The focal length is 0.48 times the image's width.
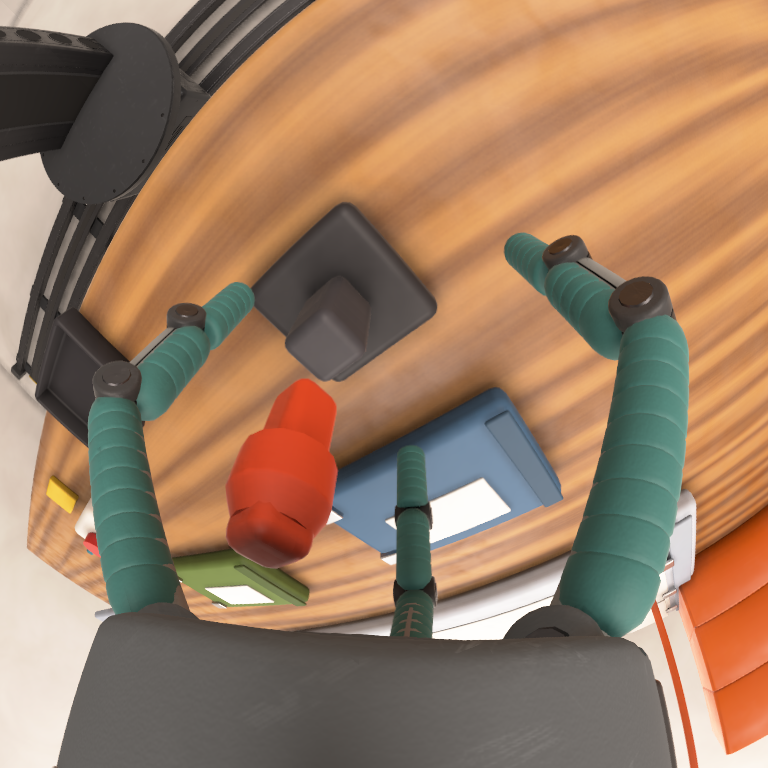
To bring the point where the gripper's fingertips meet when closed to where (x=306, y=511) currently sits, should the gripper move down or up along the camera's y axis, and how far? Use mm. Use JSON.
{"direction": "down", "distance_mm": 48}

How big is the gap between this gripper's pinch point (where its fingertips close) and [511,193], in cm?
10.5

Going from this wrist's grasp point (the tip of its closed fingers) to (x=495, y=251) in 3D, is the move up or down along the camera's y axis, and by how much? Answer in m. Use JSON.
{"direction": "up", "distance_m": 0.055}

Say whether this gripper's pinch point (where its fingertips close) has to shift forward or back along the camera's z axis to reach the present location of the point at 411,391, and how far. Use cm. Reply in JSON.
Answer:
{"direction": "forward", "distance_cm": 7.8}

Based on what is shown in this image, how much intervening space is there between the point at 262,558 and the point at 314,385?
0.06 metres

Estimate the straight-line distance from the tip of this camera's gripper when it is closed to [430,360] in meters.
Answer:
0.07

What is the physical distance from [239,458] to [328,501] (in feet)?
0.08

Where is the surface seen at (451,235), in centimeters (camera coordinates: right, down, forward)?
(3.6, -8.0, 18.4)

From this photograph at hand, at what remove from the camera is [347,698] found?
0.02m

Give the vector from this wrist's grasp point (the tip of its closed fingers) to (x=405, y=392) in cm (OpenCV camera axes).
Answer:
(1.2, 2.4, 7.9)

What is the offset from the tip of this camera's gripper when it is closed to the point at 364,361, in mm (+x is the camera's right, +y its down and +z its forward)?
(-14, 6, 45)

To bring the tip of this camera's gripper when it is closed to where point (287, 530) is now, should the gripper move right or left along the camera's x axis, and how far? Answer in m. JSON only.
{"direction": "left", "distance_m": 0.023}

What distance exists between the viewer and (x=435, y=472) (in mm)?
252

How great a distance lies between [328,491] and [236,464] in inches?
0.94

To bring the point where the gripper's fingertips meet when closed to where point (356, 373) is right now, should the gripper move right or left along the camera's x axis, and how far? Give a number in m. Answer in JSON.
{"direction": "left", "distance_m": 0.020}

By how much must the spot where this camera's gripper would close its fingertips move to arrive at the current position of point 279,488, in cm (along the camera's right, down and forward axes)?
(-2.5, 4.2, -8.9)

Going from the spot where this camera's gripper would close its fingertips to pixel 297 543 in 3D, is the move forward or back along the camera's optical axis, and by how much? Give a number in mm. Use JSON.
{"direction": "back", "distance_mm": 92}

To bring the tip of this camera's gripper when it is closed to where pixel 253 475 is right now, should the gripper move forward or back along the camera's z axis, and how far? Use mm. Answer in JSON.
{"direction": "back", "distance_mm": 88}

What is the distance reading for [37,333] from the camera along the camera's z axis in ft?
3.41

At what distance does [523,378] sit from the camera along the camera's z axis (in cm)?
23.6
